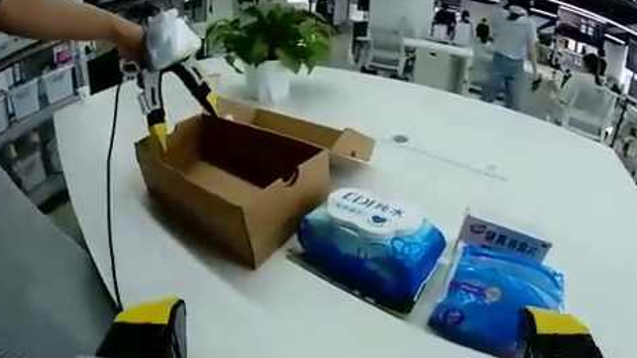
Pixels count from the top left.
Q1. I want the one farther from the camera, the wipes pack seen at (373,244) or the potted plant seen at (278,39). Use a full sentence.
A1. Between the wipes pack seen at (373,244) and the potted plant seen at (278,39), the more distant from the lens is the potted plant.

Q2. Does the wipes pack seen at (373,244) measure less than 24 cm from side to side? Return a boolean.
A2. True

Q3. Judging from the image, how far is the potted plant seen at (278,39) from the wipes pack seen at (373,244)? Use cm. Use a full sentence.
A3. The distance from the potted plant seen at (278,39) to the wipes pack seen at (373,244) is 67.2 cm.

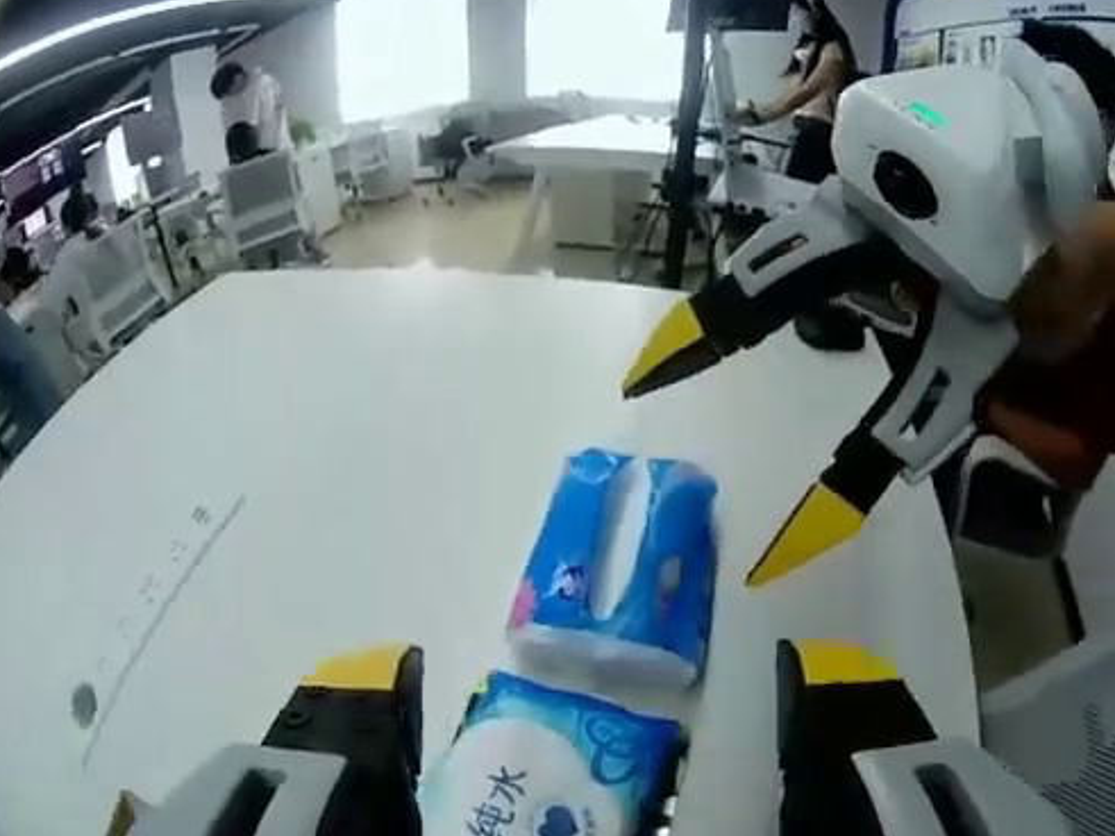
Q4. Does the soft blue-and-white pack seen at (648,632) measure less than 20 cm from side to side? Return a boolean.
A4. True

